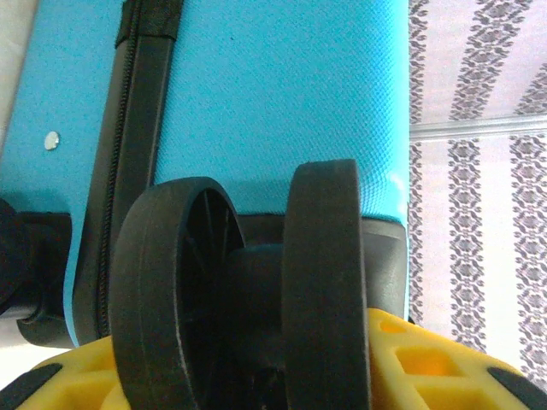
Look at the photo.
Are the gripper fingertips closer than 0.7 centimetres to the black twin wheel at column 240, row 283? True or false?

false

